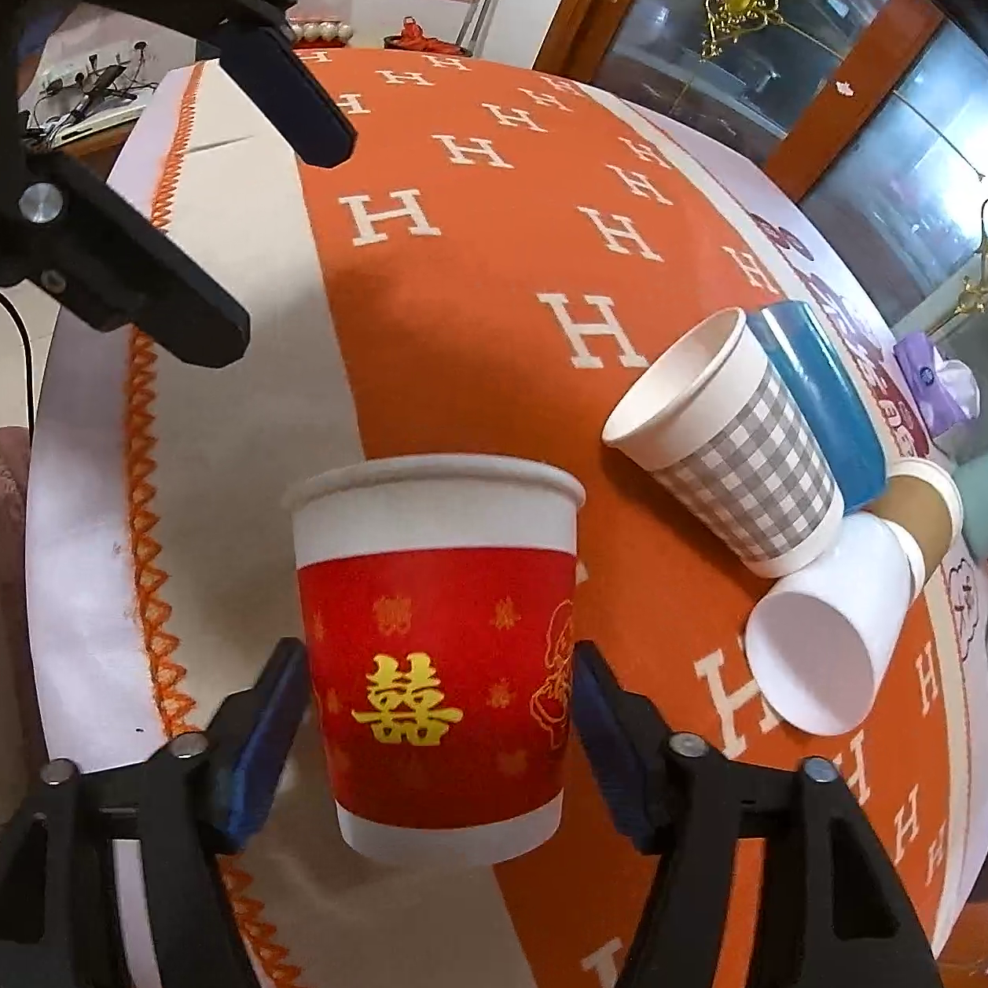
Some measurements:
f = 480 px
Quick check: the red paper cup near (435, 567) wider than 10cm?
no

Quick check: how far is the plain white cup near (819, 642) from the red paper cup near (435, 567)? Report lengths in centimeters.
approx 15cm

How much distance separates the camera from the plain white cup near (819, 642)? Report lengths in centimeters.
I'd estimate 13cm.

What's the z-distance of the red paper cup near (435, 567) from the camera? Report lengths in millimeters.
Its depth is about 79mm.

